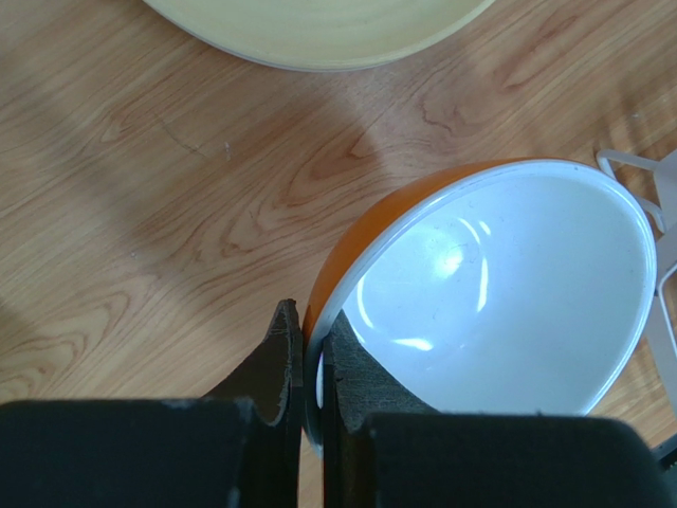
Depth reading at the spot at pixel [138, 433]? -> 3.2 cm.
In this image, which is closer: the spot at pixel [119, 370] or the spot at pixel [328, 270]? -> The spot at pixel [328, 270].
Depth of the spot at pixel [458, 192] from the viewer? -> 10.8 cm.
How far is the spot at pixel [176, 87] from me, looking through this camera? -> 18.4 cm.
Please tell me the depth of the spot at pixel [553, 389] as seen from the camera. -> 16.7 cm.
Say the depth of the spot at pixel [276, 412]. -> 6.6 cm.
Not the pixel distance, the real one: how far is the spot at pixel [276, 412] from the spot at pixel [119, 370]? -> 19.1 cm.
